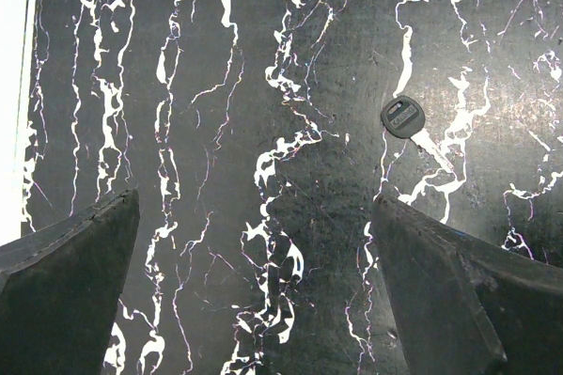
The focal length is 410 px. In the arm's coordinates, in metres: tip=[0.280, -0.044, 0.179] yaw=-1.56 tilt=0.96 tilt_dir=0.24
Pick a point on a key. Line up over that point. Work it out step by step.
Key: at (403, 114)
Where the gripper would land: (323, 185)
Gap right in the image ~ 0.058 m
Gap up in the image ~ 0.051 m
Image right, in the arm's axes = (cos(yaw), sin(yaw)) = (cos(-1.56), sin(-1.56)) = (0.011, -1.000)
Image up, in the arm's axes = (-sin(yaw), cos(yaw)) = (1.000, 0.011)
Move = gap right * image right + gap up * image up = 0.058 * (0.011, -1.000) + 0.051 * (1.000, 0.011) = (0.052, -0.057) m
Target = tip + move = (0.280, -0.044) + (0.052, -0.057) = (0.332, -0.101) m
Distance to move = sqrt(0.052**2 + (-0.057)**2) = 0.077 m
Lined up before the move (within 0.02 m)? 0.077 >= 0.02, so no
